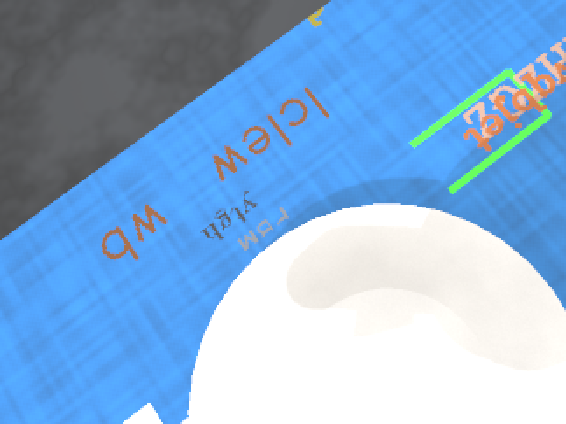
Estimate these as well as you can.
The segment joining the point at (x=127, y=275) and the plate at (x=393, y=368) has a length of 13 cm.
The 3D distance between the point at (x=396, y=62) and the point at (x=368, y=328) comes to 13 cm.
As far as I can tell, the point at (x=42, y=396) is 25 cm from the camera.
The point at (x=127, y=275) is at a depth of 25 cm.
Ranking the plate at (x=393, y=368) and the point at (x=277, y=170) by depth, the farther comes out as the point at (x=277, y=170).
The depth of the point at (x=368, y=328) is 21 cm.
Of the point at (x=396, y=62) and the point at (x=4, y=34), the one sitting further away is the point at (x=4, y=34).
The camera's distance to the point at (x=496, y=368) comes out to 19 cm.
